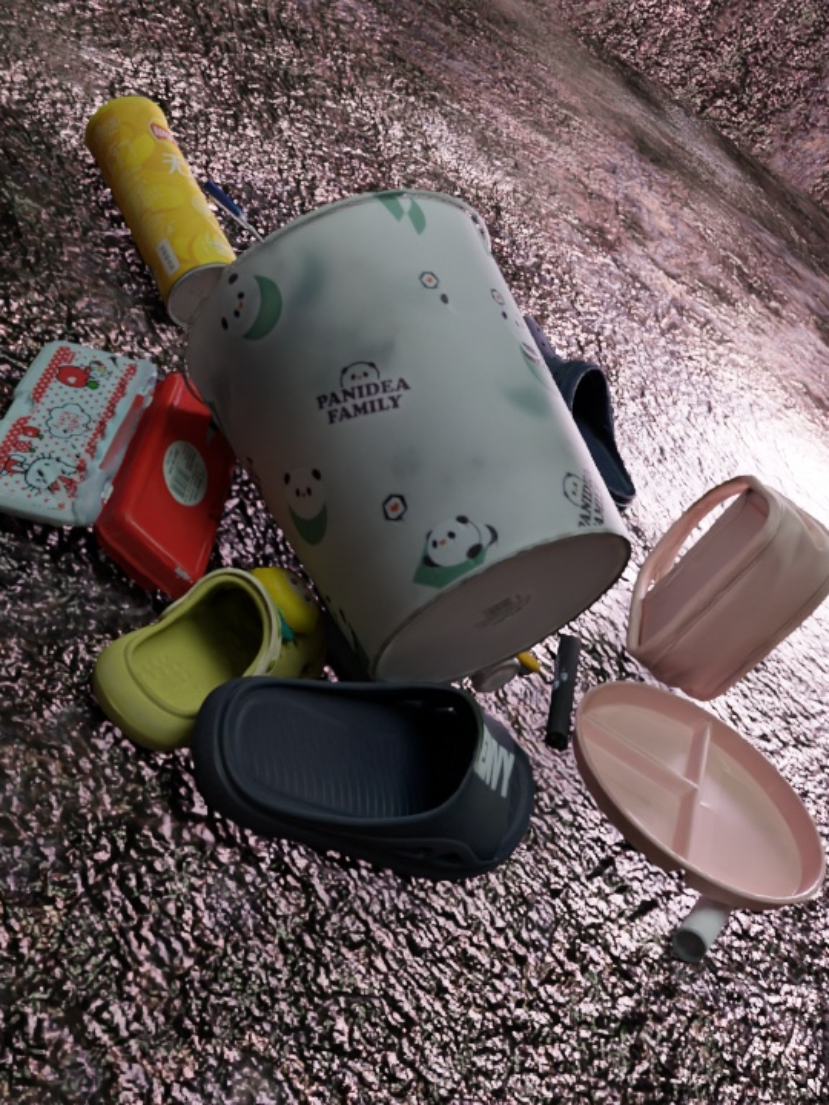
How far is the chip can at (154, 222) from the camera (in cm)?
115.6
